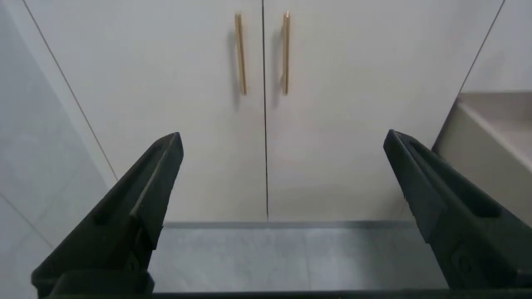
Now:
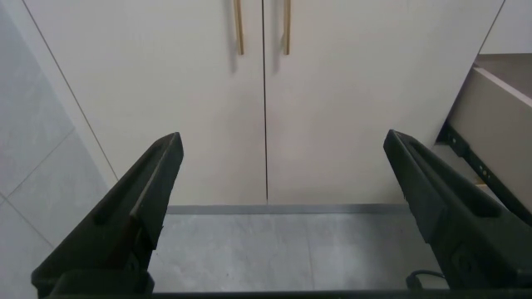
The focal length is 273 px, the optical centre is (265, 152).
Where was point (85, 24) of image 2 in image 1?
[101, 66]
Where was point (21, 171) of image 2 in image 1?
[42, 199]
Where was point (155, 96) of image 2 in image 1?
[163, 127]
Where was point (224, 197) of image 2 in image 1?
[226, 214]
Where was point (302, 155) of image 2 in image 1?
[301, 177]
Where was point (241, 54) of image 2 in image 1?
[243, 92]
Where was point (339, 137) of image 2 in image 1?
[335, 162]
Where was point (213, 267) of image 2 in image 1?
[216, 280]
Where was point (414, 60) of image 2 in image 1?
[403, 95]
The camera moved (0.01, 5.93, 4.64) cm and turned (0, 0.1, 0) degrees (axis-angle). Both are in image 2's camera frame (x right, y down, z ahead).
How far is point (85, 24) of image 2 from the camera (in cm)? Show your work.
In image 1: (101, 66)
Lens distortion: small
Corrected for the turn = (101, 66) rotated by (0, -0.1, 0) degrees = (100, 66)
Disparity in y = 66 - 24 = 42 px
Pixels from centre = 66 - 152 = -86 px
Depth = (focal length * move down - pixels from centre * move ahead) / disparity = (273 * 5.93 - (-86) * 4.64) / 42 = (1618.89 - (-399.04)) / 42 = 2017.93 / 42 = 48.0 cm
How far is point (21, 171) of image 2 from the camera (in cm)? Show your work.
In image 1: (42, 199)
Lens distortion: small
Corrected for the turn = (42, 199) rotated by (0, -0.1, 0) degrees = (41, 199)
Disparity in y = 199 - 171 = 28 px
Pixels from centre = 199 - 152 = 47 px
Depth = (focal length * move down - pixels from centre * move ahead) / disparity = (273 * 5.93 - 47 * 4.64) / 28 = (1618.89 - 218.08) / 28 = 1400.81 / 28 = 50.0 cm
